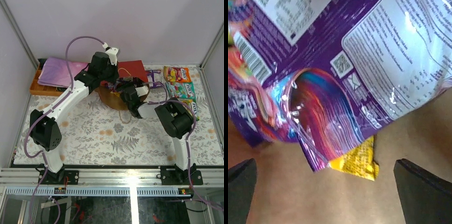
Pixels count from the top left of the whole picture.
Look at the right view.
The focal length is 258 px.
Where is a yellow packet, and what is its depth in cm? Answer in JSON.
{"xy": [355, 161], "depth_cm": 19.9}
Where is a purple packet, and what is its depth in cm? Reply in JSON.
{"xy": [331, 105], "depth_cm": 18.2}
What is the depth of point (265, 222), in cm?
32.4
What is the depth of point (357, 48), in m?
0.154
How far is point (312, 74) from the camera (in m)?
0.179
